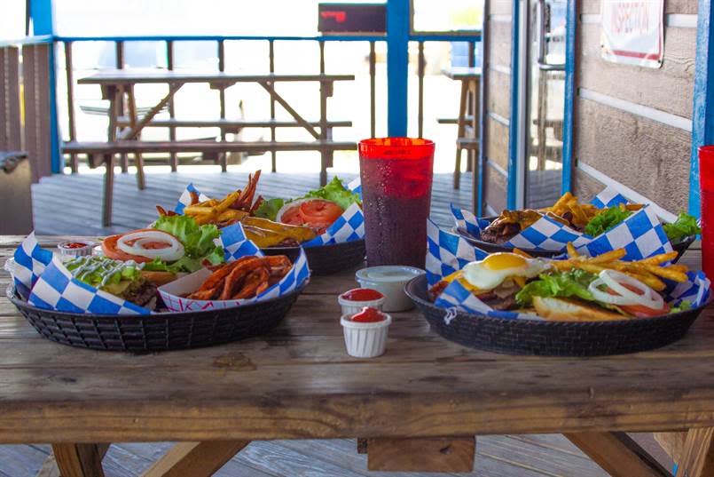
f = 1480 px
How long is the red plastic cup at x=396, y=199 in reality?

0.14 meters

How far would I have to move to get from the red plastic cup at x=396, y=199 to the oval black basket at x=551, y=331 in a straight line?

0.31 meters

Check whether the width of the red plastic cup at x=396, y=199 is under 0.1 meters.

yes

